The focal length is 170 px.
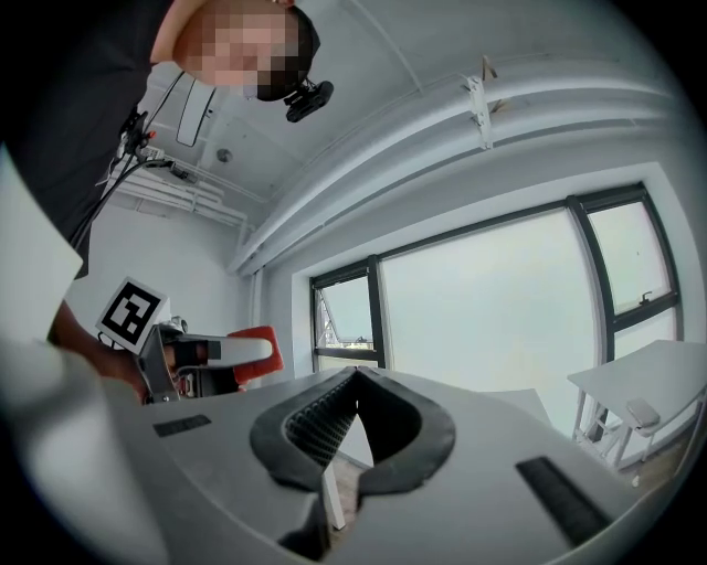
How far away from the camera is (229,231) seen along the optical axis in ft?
7.203

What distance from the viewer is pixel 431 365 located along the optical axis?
44.54 inches

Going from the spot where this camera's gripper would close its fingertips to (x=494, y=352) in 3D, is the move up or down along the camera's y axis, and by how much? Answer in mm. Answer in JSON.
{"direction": "down", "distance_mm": 417}

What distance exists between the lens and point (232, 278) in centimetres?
214.8

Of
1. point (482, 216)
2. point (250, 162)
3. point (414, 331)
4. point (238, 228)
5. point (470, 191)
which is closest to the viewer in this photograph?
point (470, 191)

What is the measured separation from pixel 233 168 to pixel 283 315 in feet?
7.042

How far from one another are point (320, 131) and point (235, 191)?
164.7 cm

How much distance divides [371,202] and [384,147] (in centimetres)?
47.3

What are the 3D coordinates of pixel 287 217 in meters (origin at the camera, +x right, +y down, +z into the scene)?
(-0.508, -0.489, 1.165)

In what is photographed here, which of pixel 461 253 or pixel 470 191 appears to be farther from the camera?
pixel 461 253

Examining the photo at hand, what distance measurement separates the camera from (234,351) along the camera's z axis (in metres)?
0.139

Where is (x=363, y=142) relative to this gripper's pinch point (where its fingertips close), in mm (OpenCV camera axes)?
(51, -735, 567)

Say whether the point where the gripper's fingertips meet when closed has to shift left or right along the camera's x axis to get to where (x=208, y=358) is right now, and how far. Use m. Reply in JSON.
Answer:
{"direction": "left", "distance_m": 0.131}

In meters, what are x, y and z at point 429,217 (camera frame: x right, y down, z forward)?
(0.459, -0.401, 0.948)

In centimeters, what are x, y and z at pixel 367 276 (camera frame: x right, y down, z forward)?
(11.3, -5.6, 152.9)

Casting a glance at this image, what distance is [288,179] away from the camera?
6.985 feet

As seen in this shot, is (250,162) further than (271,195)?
No

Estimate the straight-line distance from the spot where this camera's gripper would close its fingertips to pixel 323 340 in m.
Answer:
1.950

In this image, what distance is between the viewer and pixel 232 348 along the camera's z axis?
138 millimetres

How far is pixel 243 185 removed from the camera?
6.797ft

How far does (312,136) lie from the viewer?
1515 mm

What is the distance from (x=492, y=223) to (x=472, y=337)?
31.56 inches

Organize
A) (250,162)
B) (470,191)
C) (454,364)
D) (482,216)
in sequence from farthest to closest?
(250,162)
(454,364)
(482,216)
(470,191)

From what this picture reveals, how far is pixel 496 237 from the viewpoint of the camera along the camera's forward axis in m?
0.954

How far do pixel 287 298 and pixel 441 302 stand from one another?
1.558 m

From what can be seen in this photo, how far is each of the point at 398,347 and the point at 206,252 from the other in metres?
2.740
